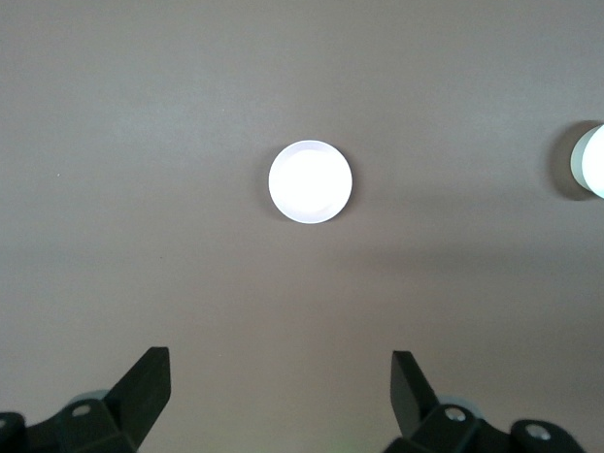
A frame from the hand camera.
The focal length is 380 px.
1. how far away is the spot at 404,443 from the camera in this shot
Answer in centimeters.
about 8.7 centimeters
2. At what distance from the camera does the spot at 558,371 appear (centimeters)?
about 61.3 centimeters
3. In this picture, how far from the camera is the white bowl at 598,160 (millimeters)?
about 522 millimeters
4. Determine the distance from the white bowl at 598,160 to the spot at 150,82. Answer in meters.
about 0.659 meters
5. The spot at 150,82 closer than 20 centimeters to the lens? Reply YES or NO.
NO
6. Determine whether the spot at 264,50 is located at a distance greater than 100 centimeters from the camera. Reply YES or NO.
NO
